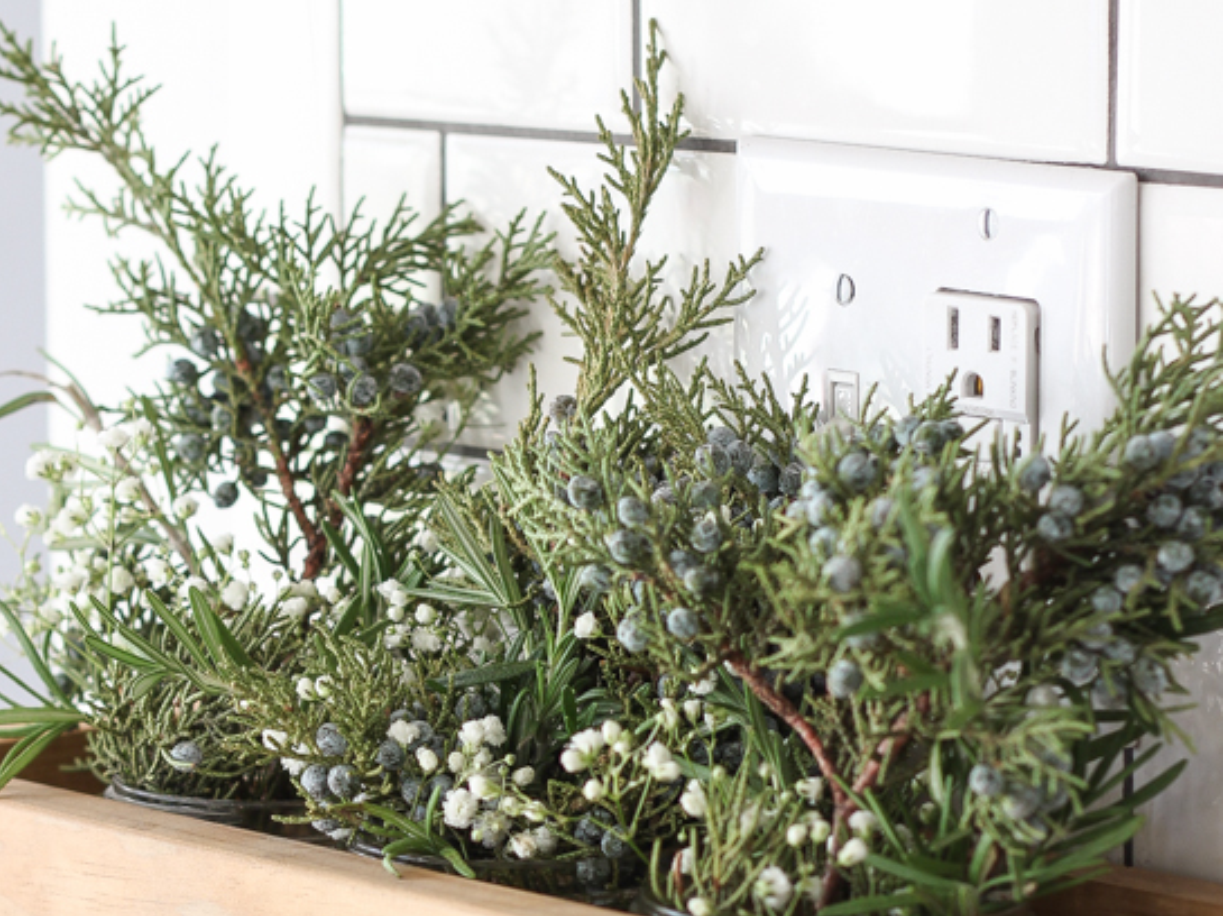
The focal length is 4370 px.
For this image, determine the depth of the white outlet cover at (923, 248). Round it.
96 centimetres
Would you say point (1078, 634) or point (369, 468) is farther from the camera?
point (369, 468)
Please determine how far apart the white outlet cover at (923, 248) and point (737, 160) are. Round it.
6 centimetres
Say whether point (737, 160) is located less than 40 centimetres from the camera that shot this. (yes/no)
no
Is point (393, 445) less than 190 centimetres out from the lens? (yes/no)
yes
